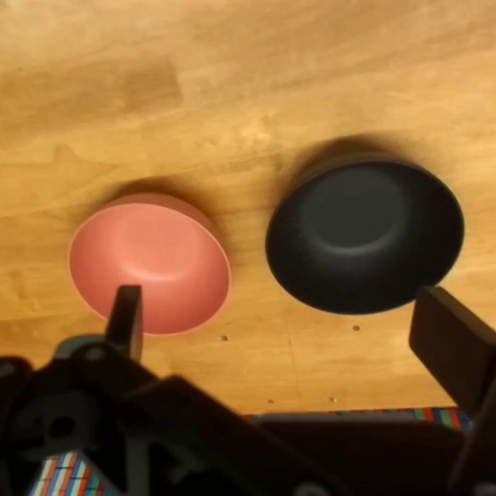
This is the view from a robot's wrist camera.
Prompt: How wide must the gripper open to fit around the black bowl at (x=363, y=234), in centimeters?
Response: 17.4

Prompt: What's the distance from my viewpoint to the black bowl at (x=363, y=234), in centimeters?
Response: 52.3

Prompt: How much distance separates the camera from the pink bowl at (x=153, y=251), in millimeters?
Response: 576

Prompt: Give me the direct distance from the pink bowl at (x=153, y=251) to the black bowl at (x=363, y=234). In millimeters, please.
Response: 227

